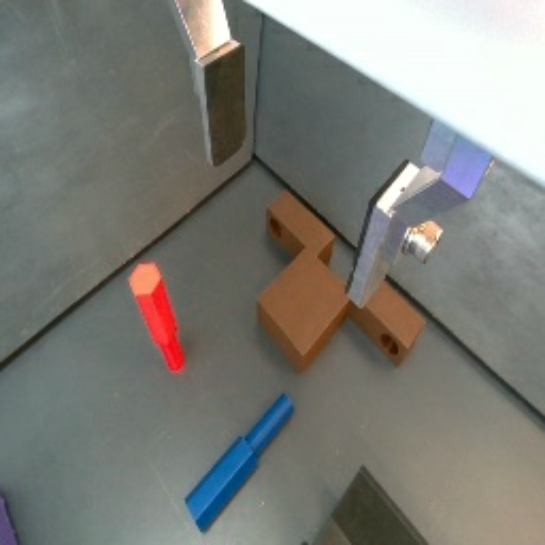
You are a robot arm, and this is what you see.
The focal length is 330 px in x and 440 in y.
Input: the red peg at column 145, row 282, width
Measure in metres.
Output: 0.021 metres
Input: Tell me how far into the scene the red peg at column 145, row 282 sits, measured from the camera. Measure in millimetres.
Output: 233 millimetres
